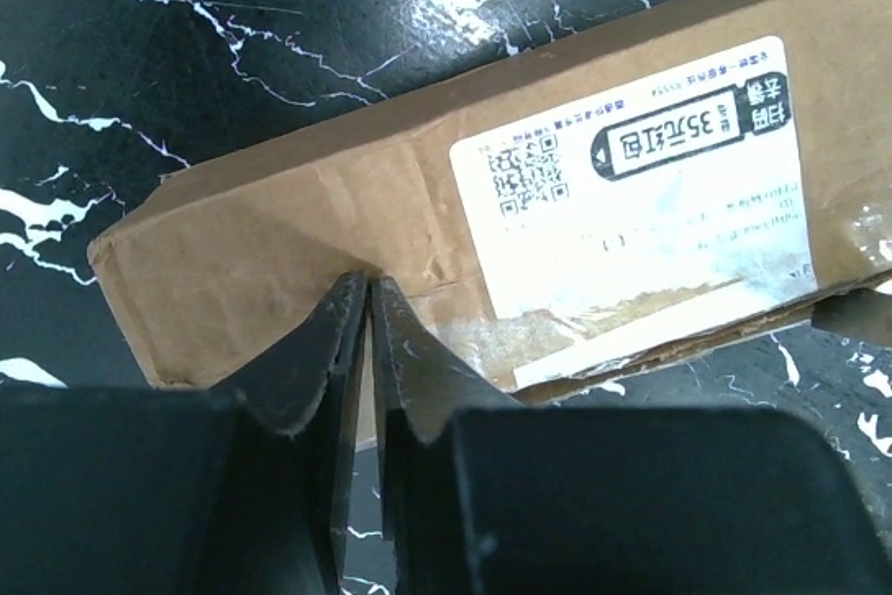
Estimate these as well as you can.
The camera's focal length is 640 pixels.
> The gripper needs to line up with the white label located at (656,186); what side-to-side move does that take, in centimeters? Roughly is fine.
Right: 6 cm
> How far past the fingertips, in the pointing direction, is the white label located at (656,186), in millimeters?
13 mm
